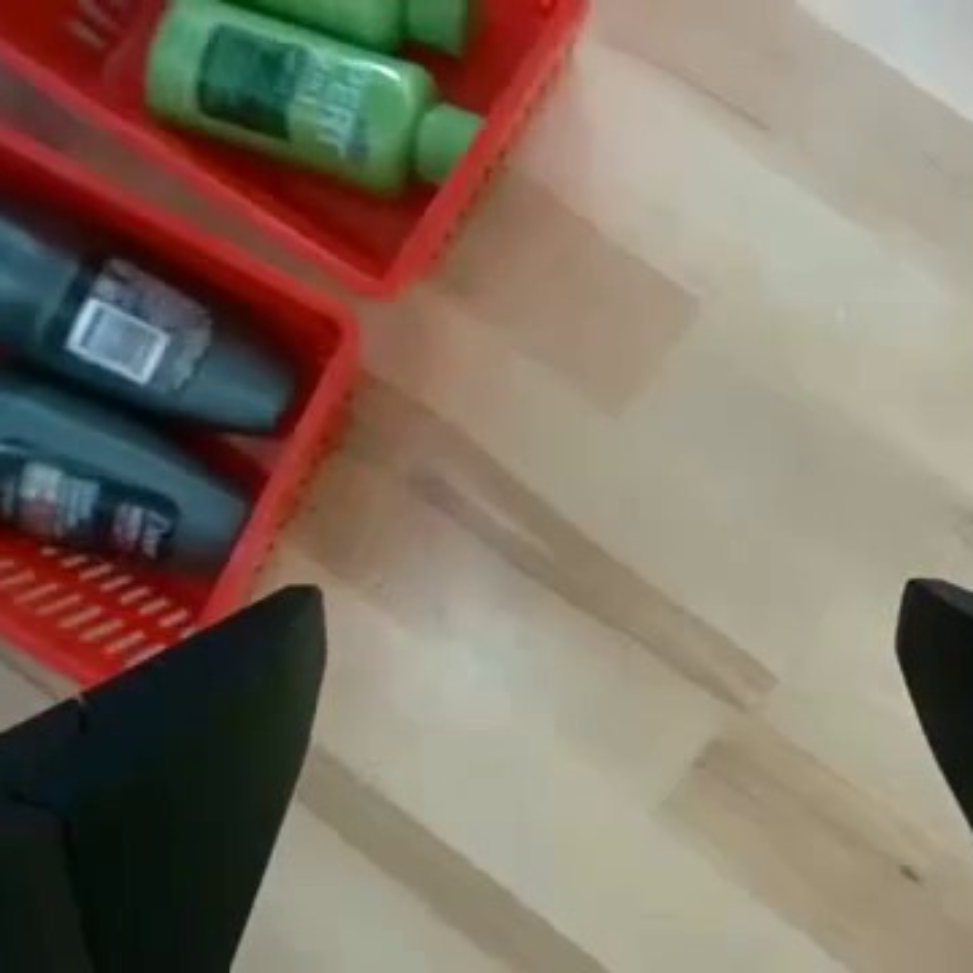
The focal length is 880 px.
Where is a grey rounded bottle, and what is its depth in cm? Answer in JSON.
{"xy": [63, 306], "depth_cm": 23.4}
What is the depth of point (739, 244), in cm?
25.9
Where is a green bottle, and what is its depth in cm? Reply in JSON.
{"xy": [298, 95], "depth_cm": 24.2}
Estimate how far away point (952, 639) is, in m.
0.096
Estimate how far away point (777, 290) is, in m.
0.257
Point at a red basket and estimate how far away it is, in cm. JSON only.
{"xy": [87, 612], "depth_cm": 23.6}
